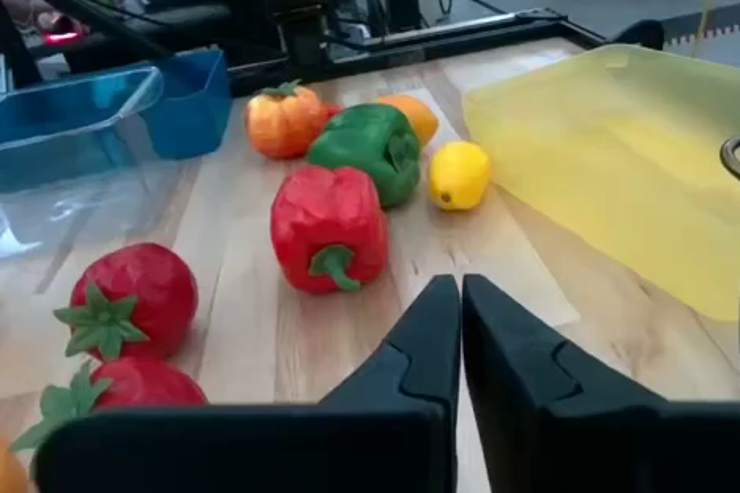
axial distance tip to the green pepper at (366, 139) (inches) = 10.9
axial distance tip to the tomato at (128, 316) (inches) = 5.4
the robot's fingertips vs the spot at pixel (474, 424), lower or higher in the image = higher
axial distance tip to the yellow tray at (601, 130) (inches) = 15.0
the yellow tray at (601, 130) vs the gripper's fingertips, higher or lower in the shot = higher
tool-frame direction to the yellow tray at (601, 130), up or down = down
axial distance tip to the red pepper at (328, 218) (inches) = 7.2
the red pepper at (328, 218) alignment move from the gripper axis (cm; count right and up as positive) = [-5.9, -5.2]
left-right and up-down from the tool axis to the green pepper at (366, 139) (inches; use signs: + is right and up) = [-1.7, -1.0]
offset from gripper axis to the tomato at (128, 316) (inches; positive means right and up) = [-6.4, -3.6]
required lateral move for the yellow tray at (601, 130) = right
